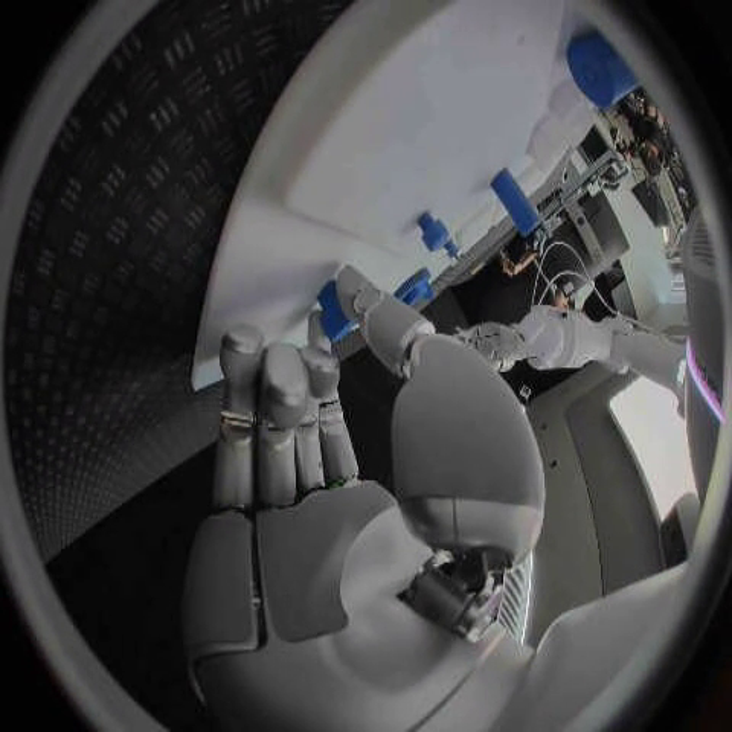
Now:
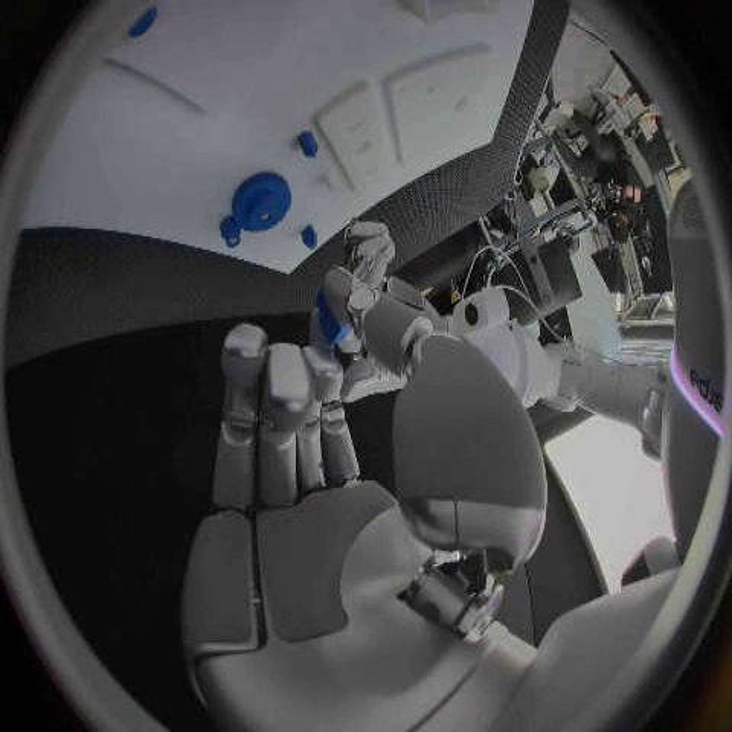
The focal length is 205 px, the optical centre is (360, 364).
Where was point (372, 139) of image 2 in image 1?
[483, 225]
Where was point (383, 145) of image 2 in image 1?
[486, 223]
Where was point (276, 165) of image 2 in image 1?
[426, 263]
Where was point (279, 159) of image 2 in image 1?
[429, 259]
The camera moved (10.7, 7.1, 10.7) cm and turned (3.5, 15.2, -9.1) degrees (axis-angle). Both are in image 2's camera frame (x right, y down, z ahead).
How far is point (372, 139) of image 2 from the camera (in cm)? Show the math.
Match in image 1: (483, 225)
Lens distortion: too large to triangulate
Depth ~ 16.0 cm
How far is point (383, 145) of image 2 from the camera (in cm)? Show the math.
Match in image 1: (486, 223)
Lens distortion: too large to triangulate
Depth ~ 17.3 cm
